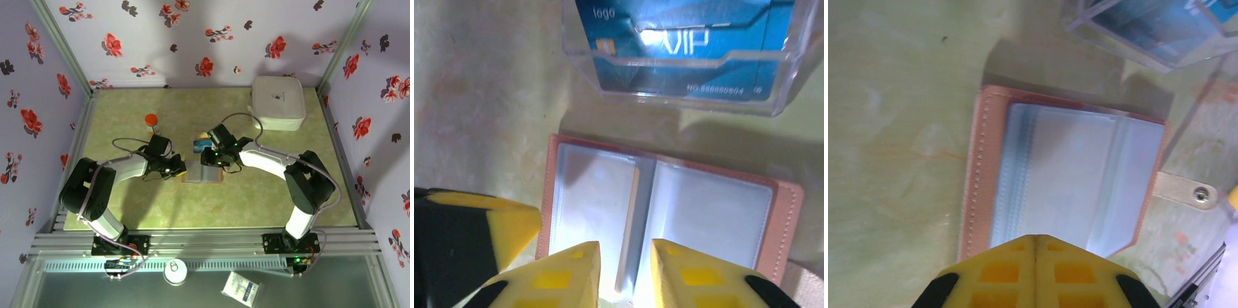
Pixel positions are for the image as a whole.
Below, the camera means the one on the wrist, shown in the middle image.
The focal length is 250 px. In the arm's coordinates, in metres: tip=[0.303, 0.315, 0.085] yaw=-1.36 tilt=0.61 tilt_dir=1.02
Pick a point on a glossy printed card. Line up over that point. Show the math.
Glossy printed card: at (683, 45)
Going straight down, the gripper lands at: (669, 215)
Gap right in the image: about 0.014 m
Gap up in the image: about 0.086 m
Image right, in the arm's axes = (cos(yaw), sin(yaw)) = (cos(-1.36), sin(-1.36)) = (0.209, -0.978)
Image up, in the arm's axes = (-sin(yaw), cos(yaw)) = (0.978, 0.209)
Move = gap right * image right + gap up * image up = 0.014 * (0.209, -0.978) + 0.086 * (0.978, 0.209) = (0.087, 0.004) m
New position = tip + move = (0.303, 0.315) + (0.087, 0.004) = (0.390, 0.319) m
Distance to move = sqrt(0.087^2 + 0.004^2) = 0.087 m
Lined up before the move (within 0.02 m)? 0.087 >= 0.02, so no
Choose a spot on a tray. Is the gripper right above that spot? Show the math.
Tray: at (689, 106)
Going straight down, the gripper lands at: (669, 215)
Gap right in the image: about 0.010 m
Gap up in the image: about 0.062 m
Image right, in the arm's axes = (cos(yaw), sin(yaw)) = (cos(-1.36), sin(-1.36)) = (0.209, -0.978)
Image up, in the arm's axes = (-sin(yaw), cos(yaw)) = (0.978, 0.209)
Move = gap right * image right + gap up * image up = 0.010 * (0.209, -0.978) + 0.062 * (0.978, 0.209) = (0.063, 0.003) m
New position = tip + move = (0.303, 0.315) + (0.063, 0.003) = (0.366, 0.318) m
Distance to move = sqrt(0.063^2 + 0.003^2) = 0.063 m
Lined up (within 0.02 m)? 0.063 >= 0.02, so no
